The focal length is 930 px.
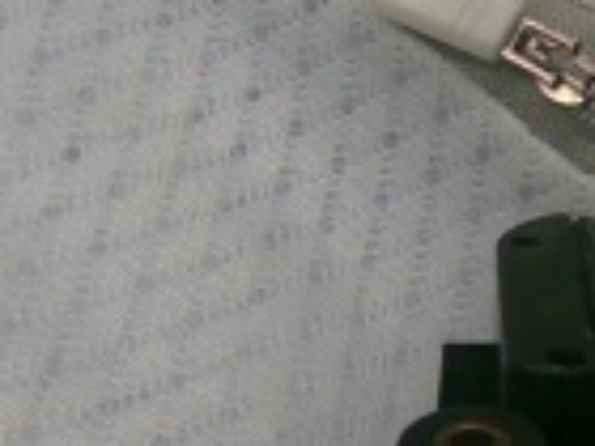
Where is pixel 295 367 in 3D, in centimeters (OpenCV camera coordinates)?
(0.0, 1.6, 10.4)

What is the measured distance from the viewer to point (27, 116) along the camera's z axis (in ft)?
0.425

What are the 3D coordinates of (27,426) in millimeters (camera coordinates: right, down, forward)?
(-33, 26, 123)

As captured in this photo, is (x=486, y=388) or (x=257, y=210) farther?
(x=257, y=210)

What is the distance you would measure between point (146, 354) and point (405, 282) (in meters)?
0.030

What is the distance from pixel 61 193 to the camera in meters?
0.122

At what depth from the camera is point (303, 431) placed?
0.101 metres

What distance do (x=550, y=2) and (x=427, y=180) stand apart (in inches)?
1.60

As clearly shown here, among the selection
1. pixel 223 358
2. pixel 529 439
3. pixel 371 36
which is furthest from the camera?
pixel 371 36

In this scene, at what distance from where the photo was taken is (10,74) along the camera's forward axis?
0.134 meters

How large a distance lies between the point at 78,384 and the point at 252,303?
0.021 meters

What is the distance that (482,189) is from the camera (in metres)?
0.113

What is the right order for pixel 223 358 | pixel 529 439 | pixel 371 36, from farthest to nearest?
pixel 371 36, pixel 223 358, pixel 529 439

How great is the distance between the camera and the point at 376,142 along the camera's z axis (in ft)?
0.390

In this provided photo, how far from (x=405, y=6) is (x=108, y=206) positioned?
45mm

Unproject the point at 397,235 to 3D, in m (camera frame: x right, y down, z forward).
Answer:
(0.012, 0.002, 0.111)

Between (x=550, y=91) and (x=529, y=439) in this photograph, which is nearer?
(x=529, y=439)

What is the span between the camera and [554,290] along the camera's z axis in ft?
0.278

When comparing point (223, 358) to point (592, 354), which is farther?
point (223, 358)

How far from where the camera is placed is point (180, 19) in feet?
0.441

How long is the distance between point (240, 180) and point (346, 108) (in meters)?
0.017

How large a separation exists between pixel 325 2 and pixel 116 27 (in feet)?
0.094

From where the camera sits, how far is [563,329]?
0.078 metres
